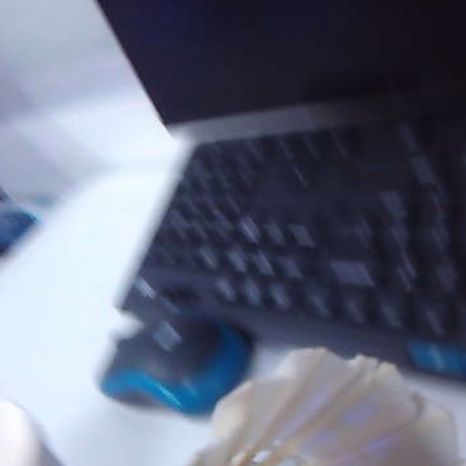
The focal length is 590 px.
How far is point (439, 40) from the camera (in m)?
0.257
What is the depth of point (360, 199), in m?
0.307
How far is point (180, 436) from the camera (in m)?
0.305
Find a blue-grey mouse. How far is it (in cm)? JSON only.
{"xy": [181, 360], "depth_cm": 29.5}
